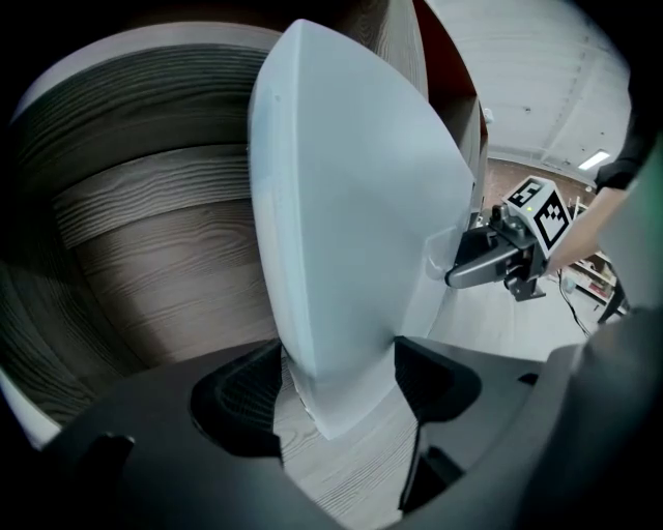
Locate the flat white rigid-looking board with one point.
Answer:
[352,208]

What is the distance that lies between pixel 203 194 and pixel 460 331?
542 millimetres

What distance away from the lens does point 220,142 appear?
0.098 m

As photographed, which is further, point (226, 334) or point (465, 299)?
point (465, 299)

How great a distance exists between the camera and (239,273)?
6.74 inches

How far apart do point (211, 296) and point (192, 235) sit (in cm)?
7.5

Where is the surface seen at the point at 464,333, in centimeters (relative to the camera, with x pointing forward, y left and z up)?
(31.0, -33.2, -17.9)

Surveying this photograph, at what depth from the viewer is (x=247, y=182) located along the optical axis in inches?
5.15

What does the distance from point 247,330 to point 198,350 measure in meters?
0.077

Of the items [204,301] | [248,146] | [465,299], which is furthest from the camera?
[465,299]

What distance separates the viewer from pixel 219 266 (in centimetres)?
15.3

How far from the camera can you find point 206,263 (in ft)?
0.469

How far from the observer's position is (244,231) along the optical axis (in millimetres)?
159

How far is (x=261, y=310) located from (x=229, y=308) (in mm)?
45

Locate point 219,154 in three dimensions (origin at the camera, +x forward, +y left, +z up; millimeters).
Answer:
(102, 100, 96)

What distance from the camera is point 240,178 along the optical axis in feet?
0.411

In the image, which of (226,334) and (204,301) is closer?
(204,301)

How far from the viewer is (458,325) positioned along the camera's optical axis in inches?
13.18
